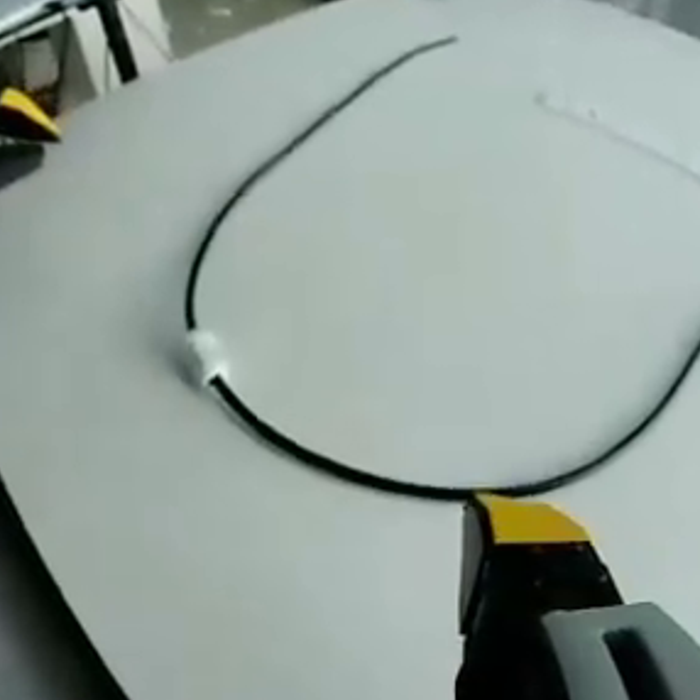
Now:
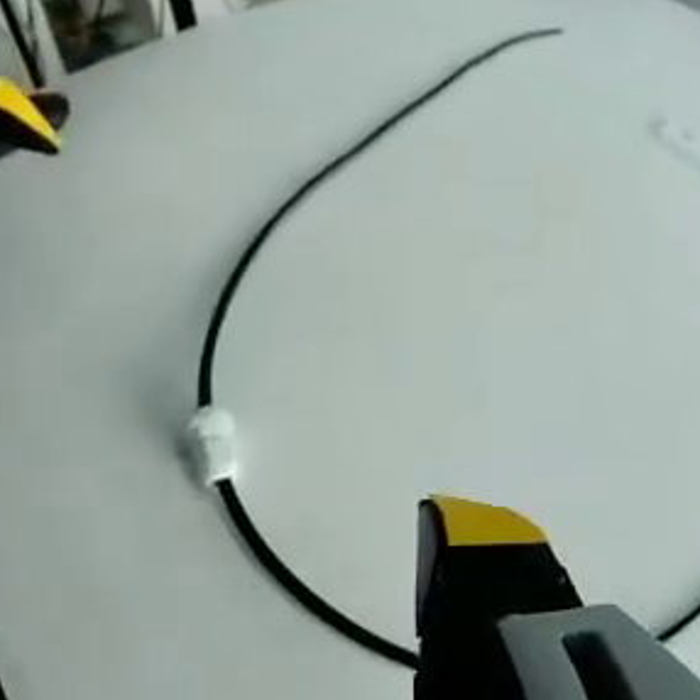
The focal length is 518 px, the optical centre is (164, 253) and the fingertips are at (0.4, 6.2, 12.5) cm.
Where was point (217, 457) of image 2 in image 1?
[209, 361]
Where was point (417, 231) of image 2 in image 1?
[342, 199]
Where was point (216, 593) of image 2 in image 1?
[224, 461]
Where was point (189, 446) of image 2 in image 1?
[185, 361]
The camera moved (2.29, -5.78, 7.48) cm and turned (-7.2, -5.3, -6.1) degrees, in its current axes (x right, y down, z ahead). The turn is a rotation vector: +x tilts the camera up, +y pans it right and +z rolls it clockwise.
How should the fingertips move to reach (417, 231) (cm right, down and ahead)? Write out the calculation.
Match in image 1: (342, 199)
Lens distortion: large, but it has little effect on this depth
With the camera's turn undone = (342, 199) rotated by (7.2, 5.3, 6.1) degrees = (410, 152)
Shift in y = 152 - 231 = -79 px
Pixels from centre = 152 - 253 = -101 px
Depth = (focal length * move down - pixels from centre * move ahead) / shift = (518 * (-5.78) - (-101) * 7.48) / (-79) = (-2994.04 - (-755.48)) / (-79) = -2238.56 / (-79) = 28.3 cm
Right of the camera ≈ 15.0 cm
Down from the camera ≈ -1.3 cm
Offset = (right, down, depth) - fingertips = (15.0, -1.3, 28.3) - (0.4, 6.2, 12.5) = (14.6, -7.5, 15.8) cm
Would the fingertips close on that exact spot? no
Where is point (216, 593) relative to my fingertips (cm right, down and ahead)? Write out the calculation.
Match in image 1: (224, 461)
Lens distortion: too large to triangulate
Depth ≈ 17.0 cm
Right of the camera ≈ 2.0 cm
Down from the camera ≈ 13.3 cm
Offset = (right, down, depth) - fingertips = (2.0, 13.3, 17.0) - (0.4, 6.2, 12.5) = (1.6, 7.1, 4.5) cm
Would the fingertips close on that exact spot? no
